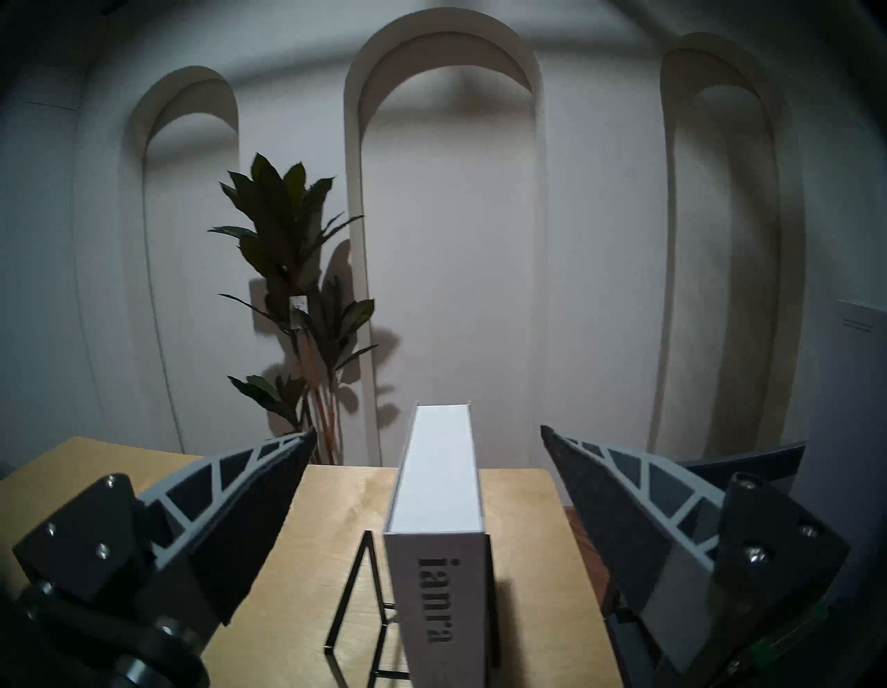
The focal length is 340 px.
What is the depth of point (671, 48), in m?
1.13
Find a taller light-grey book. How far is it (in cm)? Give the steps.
Location: (435, 536)
Edge pixels: (385, 547), (486, 546)
Span in the image = √((486 - 385)² + (547 - 546)²) = 101 px
Actual span ≈ 4.6 cm
Distance from the camera = focal length × actual span / span in the image = 340 × 4.6 / 101 = 15.5 cm
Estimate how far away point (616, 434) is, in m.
1.44
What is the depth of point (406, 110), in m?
1.42
